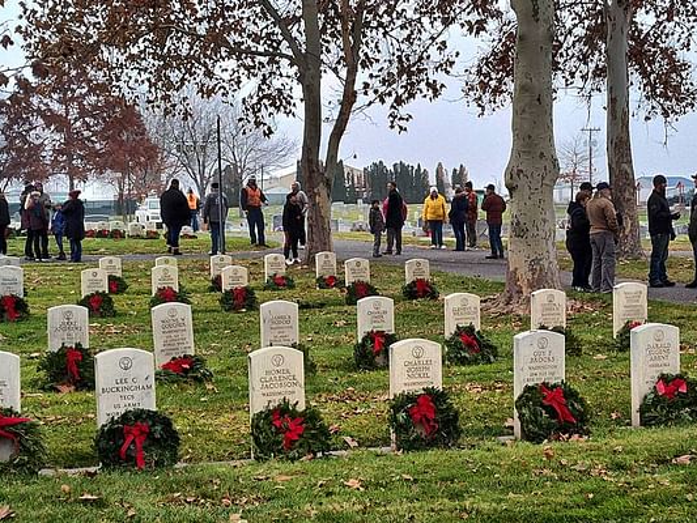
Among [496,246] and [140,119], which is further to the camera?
[140,119]

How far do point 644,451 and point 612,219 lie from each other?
9.38 metres

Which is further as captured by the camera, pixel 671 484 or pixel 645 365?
pixel 645 365

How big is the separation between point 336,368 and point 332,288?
762 cm

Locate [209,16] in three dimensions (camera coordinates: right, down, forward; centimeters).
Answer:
(-277, -490, 2228)

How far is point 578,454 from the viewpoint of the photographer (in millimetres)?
6930

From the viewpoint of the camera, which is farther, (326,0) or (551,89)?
(326,0)

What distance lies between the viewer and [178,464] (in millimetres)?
7053

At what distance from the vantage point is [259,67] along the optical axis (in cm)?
2318

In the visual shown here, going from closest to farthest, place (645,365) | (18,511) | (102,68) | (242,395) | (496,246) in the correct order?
1. (18,511)
2. (645,365)
3. (242,395)
4. (102,68)
5. (496,246)

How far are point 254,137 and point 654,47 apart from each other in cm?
2236

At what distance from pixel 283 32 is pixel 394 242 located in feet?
29.2

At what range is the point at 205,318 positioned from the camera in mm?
14666

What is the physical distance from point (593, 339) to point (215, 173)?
28.3 meters

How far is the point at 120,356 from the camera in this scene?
274 inches

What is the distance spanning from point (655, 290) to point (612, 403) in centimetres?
877

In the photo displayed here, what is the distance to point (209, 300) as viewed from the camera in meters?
16.9

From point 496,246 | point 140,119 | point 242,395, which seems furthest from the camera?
point 140,119

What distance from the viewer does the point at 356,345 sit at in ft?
34.9

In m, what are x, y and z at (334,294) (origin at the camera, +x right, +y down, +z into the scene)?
(-0.22, 0.52, 17.39)

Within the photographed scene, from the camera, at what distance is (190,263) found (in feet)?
78.9

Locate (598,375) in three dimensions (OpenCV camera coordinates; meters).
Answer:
(2.23, 1.02, 9.95)

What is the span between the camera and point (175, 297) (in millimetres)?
15169
